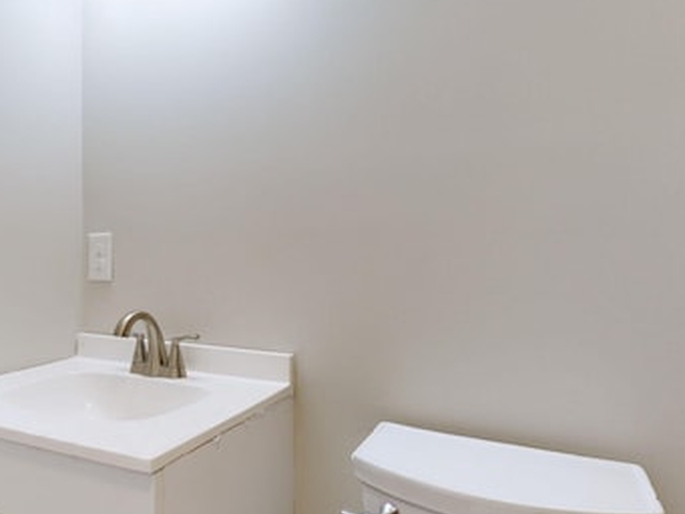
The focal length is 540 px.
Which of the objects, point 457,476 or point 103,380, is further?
point 103,380

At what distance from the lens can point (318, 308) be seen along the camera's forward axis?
113cm

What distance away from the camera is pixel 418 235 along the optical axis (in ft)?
3.50

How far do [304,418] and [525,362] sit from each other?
1.50 feet

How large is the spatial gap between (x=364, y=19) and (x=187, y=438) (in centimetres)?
87

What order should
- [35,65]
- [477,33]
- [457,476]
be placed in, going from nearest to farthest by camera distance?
[457,476] → [477,33] → [35,65]

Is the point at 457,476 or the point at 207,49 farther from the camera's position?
the point at 207,49

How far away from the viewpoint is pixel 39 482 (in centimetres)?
79

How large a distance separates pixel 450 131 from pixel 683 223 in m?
0.40

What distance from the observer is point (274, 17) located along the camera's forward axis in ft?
3.82

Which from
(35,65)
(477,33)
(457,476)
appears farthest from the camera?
(35,65)

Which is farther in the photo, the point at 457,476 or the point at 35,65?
the point at 35,65

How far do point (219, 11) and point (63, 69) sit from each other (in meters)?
0.44

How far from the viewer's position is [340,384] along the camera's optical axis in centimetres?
112

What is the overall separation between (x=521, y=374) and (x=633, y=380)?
169mm

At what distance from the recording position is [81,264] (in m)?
1.34

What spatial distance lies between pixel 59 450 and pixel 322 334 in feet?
1.78

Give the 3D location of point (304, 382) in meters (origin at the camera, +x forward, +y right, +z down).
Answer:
(1.14, -0.09, 0.27)

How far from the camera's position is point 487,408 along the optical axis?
103cm

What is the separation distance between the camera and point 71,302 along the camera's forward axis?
1.31m

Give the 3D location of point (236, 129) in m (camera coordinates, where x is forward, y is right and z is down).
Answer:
(1.19, -0.25, -0.29)

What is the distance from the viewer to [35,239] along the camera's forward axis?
1.22 m

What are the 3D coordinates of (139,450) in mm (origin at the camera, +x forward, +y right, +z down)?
(721, -285, 270)
